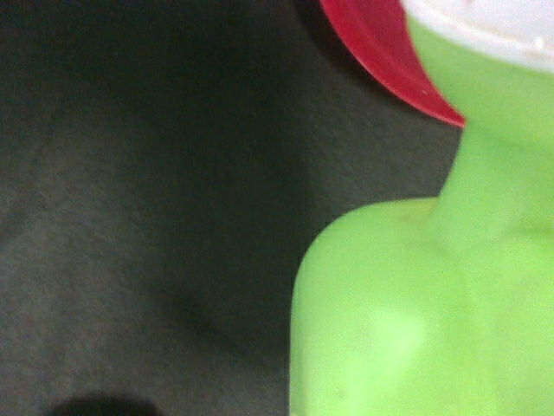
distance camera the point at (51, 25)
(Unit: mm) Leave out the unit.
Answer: 239
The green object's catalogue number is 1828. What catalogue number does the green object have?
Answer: The green object's catalogue number is 1828.
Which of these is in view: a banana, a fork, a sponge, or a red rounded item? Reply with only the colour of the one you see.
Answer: Red
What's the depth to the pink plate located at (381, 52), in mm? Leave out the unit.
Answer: 226
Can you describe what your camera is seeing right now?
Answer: A bright green plastic-looking object with a white part at its top and the edge of a round red item are on a dark surface, with a black shape at the bottom edge.
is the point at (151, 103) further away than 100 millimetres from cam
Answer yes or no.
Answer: yes
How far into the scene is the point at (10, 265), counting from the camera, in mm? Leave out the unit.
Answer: 240
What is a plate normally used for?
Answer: Holding or serving food
